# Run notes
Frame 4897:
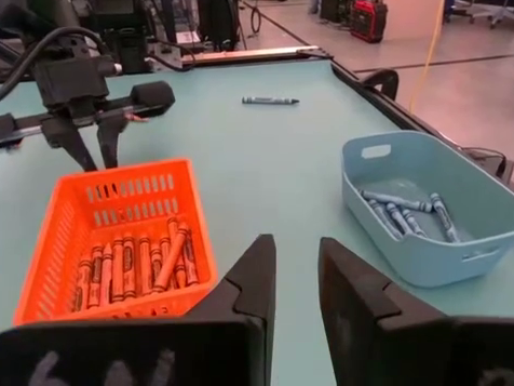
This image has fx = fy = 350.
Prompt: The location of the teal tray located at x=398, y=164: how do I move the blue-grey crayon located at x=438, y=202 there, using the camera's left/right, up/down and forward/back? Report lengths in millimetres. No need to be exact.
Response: left 25 millimeters, then up 40 millimeters, then forward 33 millimeters

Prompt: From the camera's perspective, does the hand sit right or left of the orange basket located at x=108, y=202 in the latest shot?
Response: right

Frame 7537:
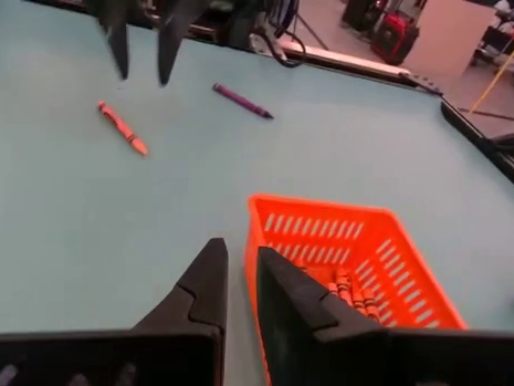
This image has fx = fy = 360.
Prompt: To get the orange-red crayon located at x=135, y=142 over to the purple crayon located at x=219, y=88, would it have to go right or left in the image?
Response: right

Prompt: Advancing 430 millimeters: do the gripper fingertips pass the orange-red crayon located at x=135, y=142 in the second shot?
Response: yes

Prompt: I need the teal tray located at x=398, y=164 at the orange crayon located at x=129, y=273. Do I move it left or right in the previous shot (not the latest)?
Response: left

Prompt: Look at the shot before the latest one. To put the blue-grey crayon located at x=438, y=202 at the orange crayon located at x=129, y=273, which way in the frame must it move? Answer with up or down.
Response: down

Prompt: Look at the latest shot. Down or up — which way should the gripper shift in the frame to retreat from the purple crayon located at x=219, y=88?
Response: down

